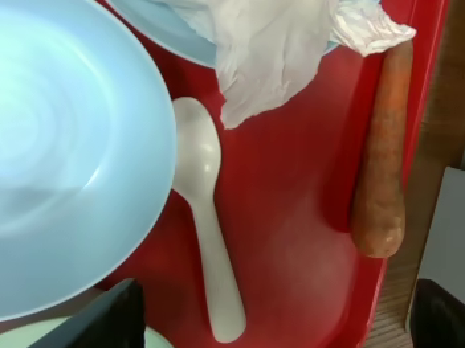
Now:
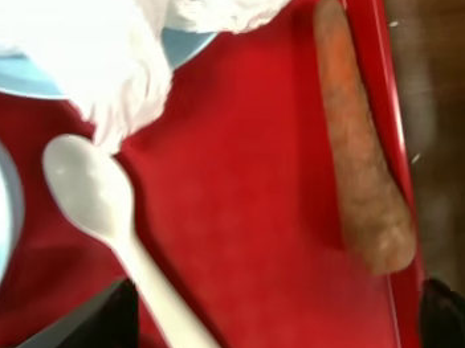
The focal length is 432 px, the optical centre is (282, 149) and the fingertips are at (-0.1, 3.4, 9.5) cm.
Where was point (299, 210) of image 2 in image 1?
[323, 197]
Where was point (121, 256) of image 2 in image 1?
[195, 216]
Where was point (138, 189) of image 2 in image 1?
[222, 162]
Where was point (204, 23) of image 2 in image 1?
[339, 34]
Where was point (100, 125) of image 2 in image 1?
[231, 100]
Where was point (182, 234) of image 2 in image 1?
[240, 206]
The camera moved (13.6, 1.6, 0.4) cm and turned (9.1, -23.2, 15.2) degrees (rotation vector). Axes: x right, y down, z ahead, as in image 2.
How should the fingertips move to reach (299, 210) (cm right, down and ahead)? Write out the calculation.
Match in image 1: (323, 197)
Lens distortion: small
Without the rotation = (323, 197) rotated by (-9.1, 23.2, -15.2) degrees = (545, 240)
Shift in x = 545 - 299 = 246 px
Pixels from centre = 545 - 282 = 263 px
Depth = (focal length × move right - pixels from centre × move ahead) / shift = (432 × 13.6 - 263 × 0.4) / 246 = (5875.2 - 105.2) / 246 = 5770 / 246 = 23.5 cm
Right of the camera = (x - centre x) × depth / focal length = (299 - 282) × 23.5 / 432 = 0.9 cm
Down from the camera = (y - centre y) × depth / focal length = (210 - 149) × 23.5 / 432 = 3.3 cm
Offset = (right, down, depth) - fingertips = (0.9, 3.3, 23.5) - (-0.1, 3.4, 9.5) = (1.0, -0.1, 14.0) cm
If I closed now, would that point be between the fingertips? no
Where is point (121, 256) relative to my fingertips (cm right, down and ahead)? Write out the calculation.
Match in image 1: (195, 216)
Lens distortion: small
Without the rotation = (195, 216) rotated by (-9.1, 23.2, -15.2) degrees = (402, 288)
Shift in x = 402 - 121 = 281 px
Pixels from centre = 402 - 282 = 120 px
Depth = (focal length × move right - pixels from centre × move ahead) / shift = (432 × 13.6 - 120 × 0.4) / 281 = (5875.2 - 48) / 281 = 5827.2 / 281 = 20.7 cm
Right of the camera = (x - centre x) × depth / focal length = (121 - 282) × 20.7 / 432 = -7.7 cm
Down from the camera = (y - centre y) × depth / focal length = (256 - 149) × 20.7 / 432 = 5.1 cm
Offset = (right, down, depth) - fingertips = (-7.7, 5.1, 20.7) - (-0.1, 3.4, 9.5) = (-7.6, 1.7, 11.2) cm
If I closed now, would that point be between the fingertips? no
